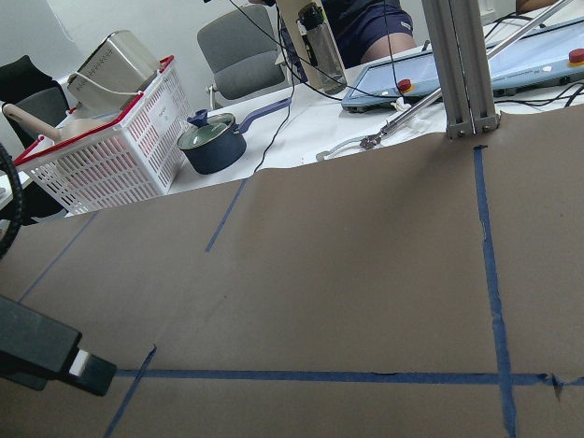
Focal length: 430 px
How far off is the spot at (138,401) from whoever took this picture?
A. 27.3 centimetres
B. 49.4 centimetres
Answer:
B
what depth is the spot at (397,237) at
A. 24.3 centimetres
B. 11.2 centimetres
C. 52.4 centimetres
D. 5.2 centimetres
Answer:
C
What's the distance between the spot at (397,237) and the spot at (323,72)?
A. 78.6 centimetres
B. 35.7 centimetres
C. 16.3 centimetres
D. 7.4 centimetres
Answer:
A
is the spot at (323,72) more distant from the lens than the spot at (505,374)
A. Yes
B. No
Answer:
A
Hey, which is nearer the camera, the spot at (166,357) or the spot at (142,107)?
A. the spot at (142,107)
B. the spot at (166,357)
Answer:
B
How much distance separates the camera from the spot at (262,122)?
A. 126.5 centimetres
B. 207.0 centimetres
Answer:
A
